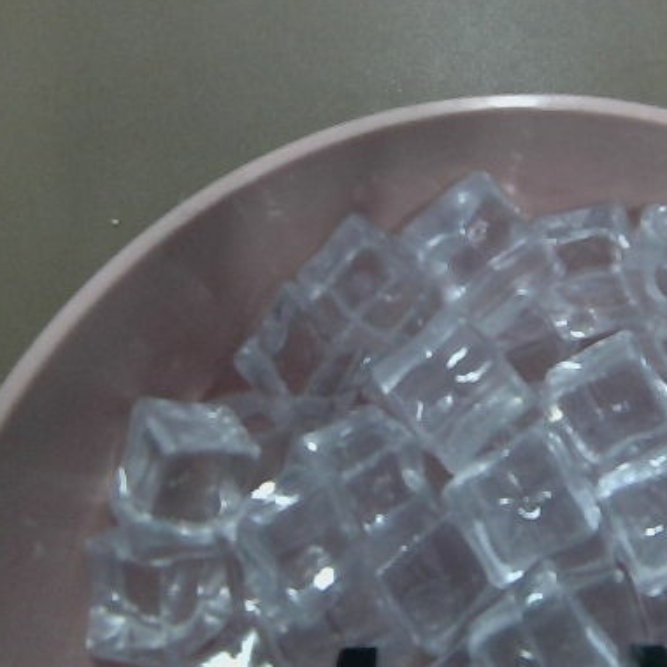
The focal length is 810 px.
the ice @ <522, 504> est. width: 2.5 cm
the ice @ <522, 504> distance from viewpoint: 15.9 cm
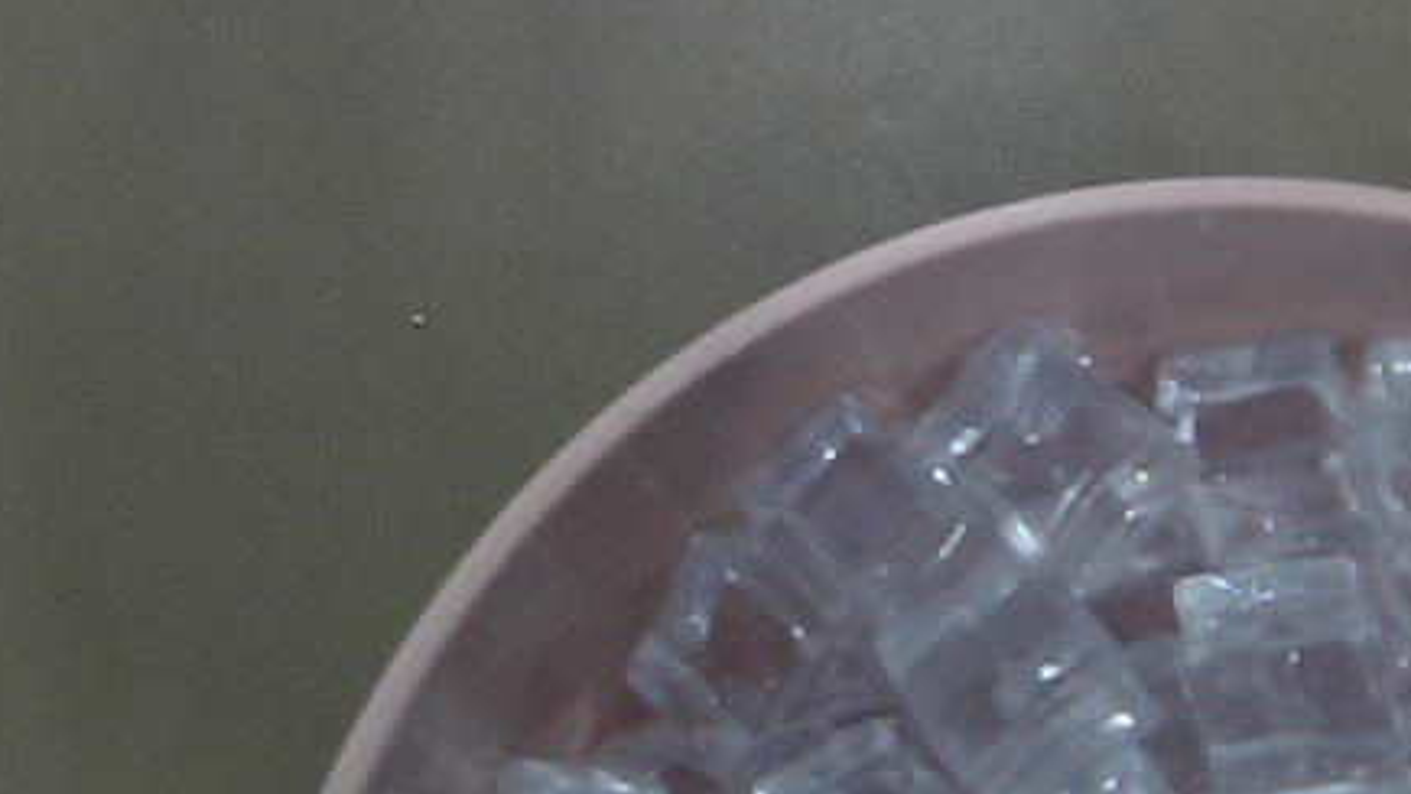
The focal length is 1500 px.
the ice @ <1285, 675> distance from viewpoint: 17.7 cm
